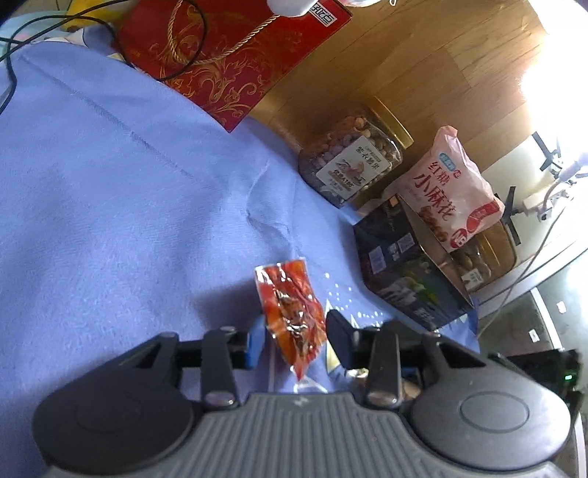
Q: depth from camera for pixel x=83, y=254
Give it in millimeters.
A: 106 millimeters.
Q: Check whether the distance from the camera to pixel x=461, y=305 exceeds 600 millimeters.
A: No.
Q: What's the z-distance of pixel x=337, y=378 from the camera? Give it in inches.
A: 7.8 inches.
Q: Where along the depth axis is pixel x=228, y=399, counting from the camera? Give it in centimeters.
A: 5.8 centimeters.
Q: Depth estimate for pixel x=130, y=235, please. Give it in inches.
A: 5.3 inches.
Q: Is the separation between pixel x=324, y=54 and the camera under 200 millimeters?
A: No.
